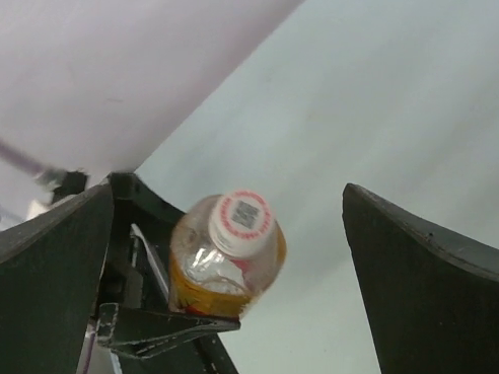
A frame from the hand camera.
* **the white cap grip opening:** 3.0 cm
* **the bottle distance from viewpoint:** 19.7 cm
